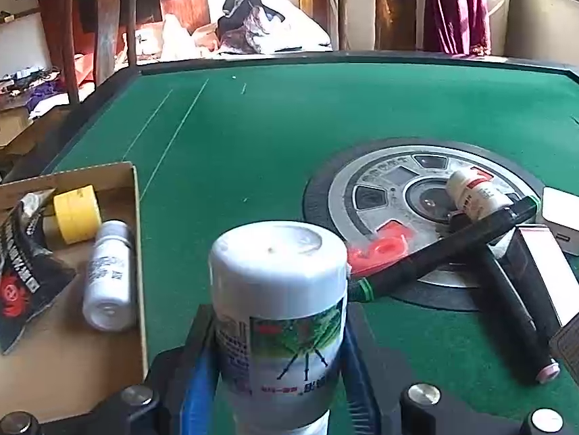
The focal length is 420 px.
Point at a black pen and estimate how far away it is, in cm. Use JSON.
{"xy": [444, 249], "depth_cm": 25.3}
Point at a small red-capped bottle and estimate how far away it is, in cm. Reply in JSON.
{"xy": [473, 192], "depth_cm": 28.4}
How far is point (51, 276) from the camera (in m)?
0.22
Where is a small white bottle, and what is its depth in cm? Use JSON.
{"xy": [109, 285], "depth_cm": 22.1}
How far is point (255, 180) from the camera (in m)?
0.37
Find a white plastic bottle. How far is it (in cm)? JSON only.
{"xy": [278, 333], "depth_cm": 8.9}
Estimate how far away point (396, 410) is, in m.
0.07
